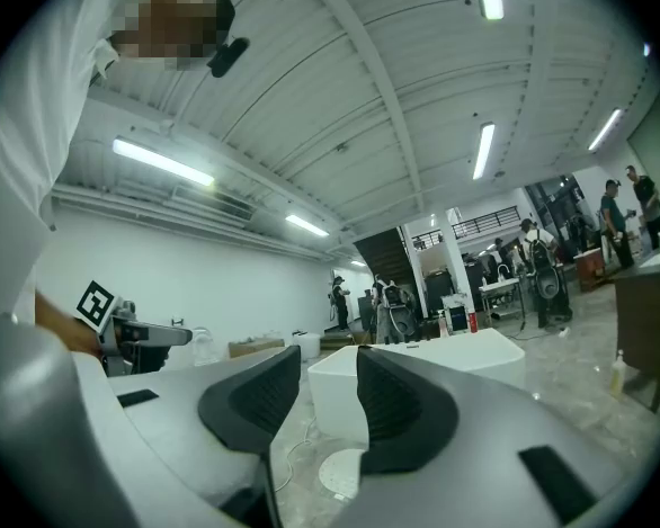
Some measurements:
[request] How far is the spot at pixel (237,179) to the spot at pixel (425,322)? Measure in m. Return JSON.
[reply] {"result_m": 4.22}
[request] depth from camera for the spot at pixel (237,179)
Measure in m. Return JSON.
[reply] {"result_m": 2.03}
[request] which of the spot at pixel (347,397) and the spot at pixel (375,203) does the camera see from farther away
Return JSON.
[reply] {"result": "spot at pixel (375,203)"}
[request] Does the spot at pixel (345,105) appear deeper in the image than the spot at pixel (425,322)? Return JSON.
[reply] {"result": false}
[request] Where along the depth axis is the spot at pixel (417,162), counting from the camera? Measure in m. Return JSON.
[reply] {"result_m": 2.20}
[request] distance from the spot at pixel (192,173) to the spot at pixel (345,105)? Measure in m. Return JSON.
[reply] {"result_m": 1.79}
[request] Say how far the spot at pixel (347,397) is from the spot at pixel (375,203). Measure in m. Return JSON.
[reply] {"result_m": 3.18}
